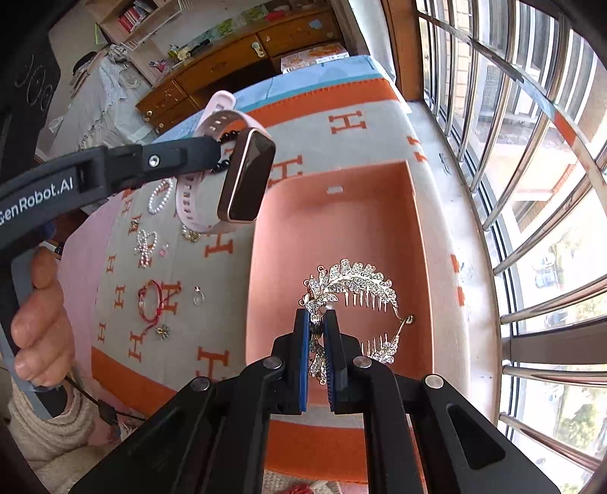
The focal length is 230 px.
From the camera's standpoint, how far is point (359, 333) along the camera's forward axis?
0.179 meters

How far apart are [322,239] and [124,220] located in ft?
1.575

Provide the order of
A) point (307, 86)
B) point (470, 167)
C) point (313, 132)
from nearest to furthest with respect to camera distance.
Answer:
point (313, 132) < point (307, 86) < point (470, 167)

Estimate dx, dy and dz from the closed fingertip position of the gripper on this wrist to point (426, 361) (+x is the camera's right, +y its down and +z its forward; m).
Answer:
(0.082, 0.038, 0.017)

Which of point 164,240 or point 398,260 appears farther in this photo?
point 164,240

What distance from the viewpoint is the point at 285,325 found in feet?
0.650

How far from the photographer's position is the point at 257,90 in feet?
1.293

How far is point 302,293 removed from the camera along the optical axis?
8.05 inches

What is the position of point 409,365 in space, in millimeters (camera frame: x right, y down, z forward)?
(75, 81, 158)

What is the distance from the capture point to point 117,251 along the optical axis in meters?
0.363

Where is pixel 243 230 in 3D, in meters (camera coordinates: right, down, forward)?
(-0.080, -0.036, 0.254)

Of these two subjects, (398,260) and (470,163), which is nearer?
(398,260)

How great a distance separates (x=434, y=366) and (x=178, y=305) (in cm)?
28.3

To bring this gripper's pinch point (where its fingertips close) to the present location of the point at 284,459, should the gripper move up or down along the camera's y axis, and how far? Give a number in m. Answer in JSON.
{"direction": "down", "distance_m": 0.149}

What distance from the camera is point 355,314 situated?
186 millimetres

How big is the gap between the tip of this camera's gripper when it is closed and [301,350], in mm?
42

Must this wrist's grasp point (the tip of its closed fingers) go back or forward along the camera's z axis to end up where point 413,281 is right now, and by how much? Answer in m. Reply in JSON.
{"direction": "forward", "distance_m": 0.047}

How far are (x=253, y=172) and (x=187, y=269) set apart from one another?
21.8 cm

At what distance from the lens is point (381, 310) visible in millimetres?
180

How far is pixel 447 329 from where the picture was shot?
0.523ft

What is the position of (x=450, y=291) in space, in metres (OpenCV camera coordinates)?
(0.113, 0.025, 0.168)

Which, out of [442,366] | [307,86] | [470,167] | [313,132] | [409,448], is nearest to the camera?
[409,448]

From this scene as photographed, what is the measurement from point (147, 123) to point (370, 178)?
1.603 m

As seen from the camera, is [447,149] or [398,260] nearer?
[398,260]

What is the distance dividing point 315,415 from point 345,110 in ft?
1.197

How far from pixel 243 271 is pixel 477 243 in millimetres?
550

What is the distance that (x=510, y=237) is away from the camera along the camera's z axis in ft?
1.439
